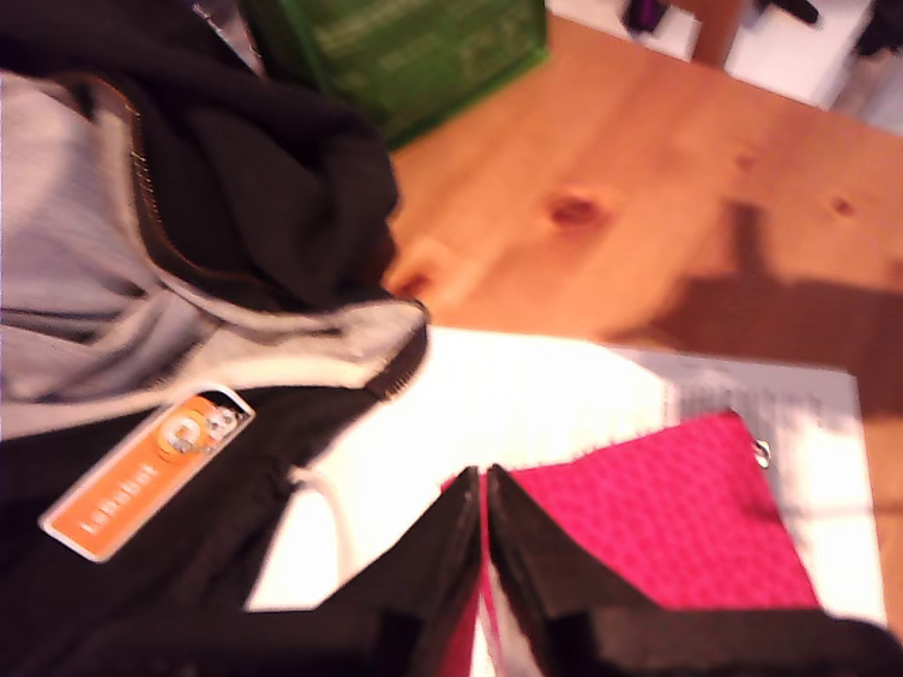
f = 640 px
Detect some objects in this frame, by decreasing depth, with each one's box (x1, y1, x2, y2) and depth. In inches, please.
1. green bag: [241, 0, 547, 147], 14.8 in
2. white paper sheet: [248, 329, 886, 625], 13.3 in
3. orange LeRobot sticker: [40, 386, 254, 563], 12.3 in

